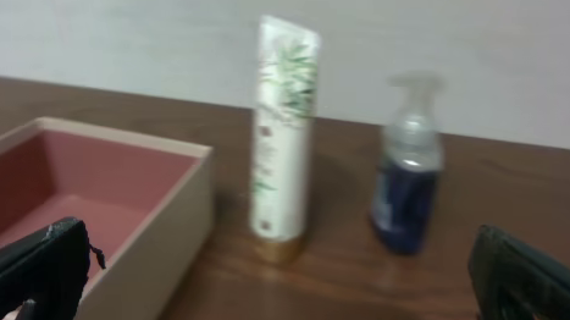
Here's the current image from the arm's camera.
Query: Is the bottle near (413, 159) positioned on the right of my jaws? Write 1 for yes and 0 for no.
Result: 1
Query: The bottle is the target. Which way does the small box near (122, 178) have to move in the image to reach it, right or left?
Result: Right.
